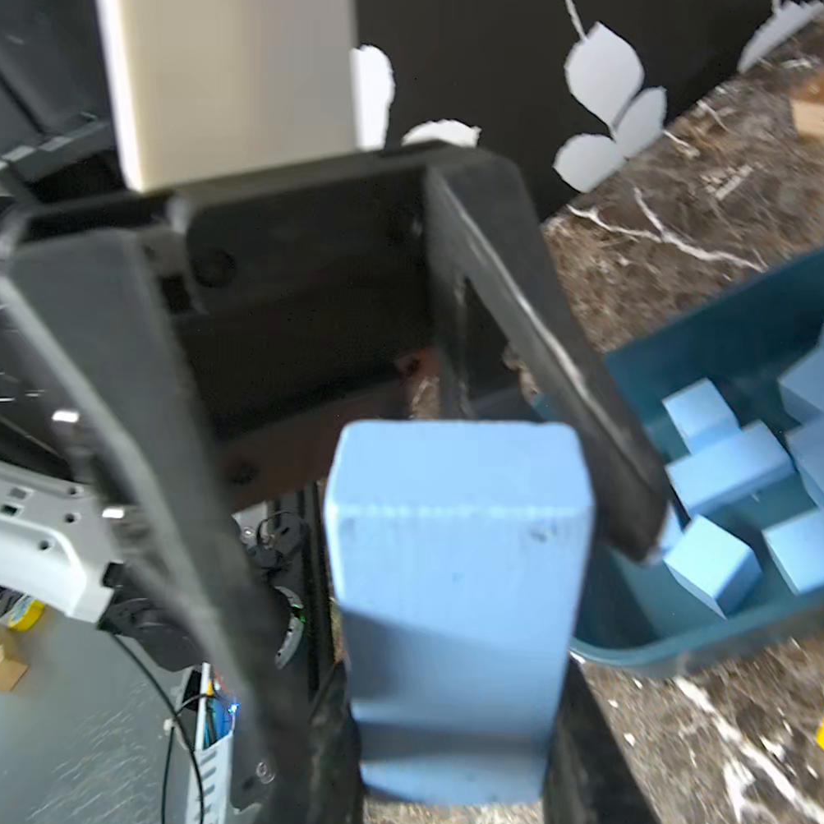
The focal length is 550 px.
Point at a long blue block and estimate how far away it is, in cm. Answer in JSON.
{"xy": [458, 595], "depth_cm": 6.5}
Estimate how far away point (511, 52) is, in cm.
55.6
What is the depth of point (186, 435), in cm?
7.3
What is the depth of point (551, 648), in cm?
7.0
